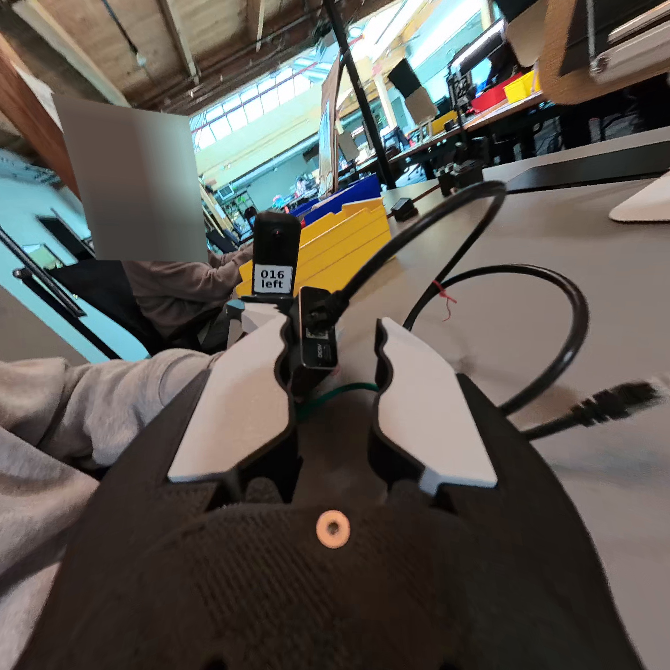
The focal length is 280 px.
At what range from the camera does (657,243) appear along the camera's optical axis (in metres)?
0.239

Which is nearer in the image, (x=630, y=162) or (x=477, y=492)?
(x=477, y=492)

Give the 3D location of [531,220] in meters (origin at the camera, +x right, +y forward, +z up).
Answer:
(0.267, 0.381, 0.156)

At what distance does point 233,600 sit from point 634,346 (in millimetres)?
248

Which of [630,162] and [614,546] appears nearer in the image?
[614,546]

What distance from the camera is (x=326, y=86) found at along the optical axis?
3.756 feet

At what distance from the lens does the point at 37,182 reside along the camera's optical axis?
4.324 metres

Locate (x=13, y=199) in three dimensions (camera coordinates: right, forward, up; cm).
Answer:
(-426.2, 373.0, 179.9)

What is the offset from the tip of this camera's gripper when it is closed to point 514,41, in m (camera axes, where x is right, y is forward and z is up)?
(0.948, 1.338, 1.541)

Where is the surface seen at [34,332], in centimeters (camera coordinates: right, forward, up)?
(-326.3, 304.8, 3.2)

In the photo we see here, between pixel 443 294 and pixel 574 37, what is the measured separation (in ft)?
0.782

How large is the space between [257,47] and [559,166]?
6618mm

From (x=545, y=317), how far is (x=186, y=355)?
0.374 m

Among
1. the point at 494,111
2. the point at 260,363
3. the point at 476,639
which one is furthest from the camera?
the point at 494,111

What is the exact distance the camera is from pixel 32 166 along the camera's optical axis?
404.0cm

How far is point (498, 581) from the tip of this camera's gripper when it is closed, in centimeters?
11.4

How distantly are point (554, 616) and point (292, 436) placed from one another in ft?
0.185

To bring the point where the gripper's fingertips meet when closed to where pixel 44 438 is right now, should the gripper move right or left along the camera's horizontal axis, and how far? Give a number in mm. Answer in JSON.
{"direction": "left", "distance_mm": 324}

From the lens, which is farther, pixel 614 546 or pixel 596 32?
pixel 596 32

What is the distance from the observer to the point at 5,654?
0.521 ft

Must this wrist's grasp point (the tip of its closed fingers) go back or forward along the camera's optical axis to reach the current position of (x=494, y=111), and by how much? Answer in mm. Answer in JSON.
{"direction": "forward", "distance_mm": 1742}

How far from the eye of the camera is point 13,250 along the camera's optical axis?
643 mm

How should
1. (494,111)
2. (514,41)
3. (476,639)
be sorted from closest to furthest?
(476,639), (514,41), (494,111)

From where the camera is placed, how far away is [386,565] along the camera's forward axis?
46 millimetres

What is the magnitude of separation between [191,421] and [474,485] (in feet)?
0.234

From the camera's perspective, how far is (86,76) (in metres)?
3.435

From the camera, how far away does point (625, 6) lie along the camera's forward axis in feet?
0.685
